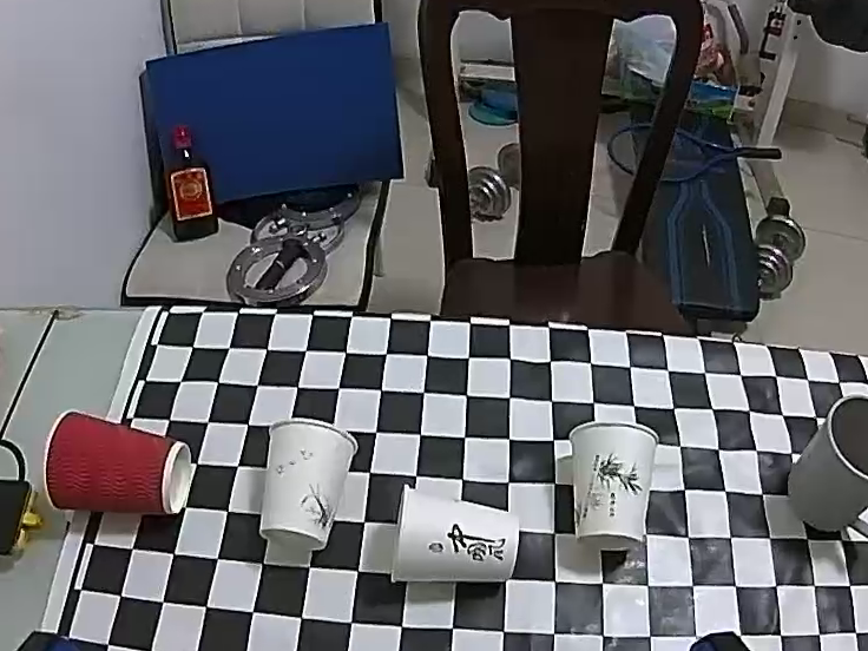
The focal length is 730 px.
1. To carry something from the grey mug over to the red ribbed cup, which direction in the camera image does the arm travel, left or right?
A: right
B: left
B: left
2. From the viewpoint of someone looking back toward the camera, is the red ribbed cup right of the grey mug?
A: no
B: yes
B: yes
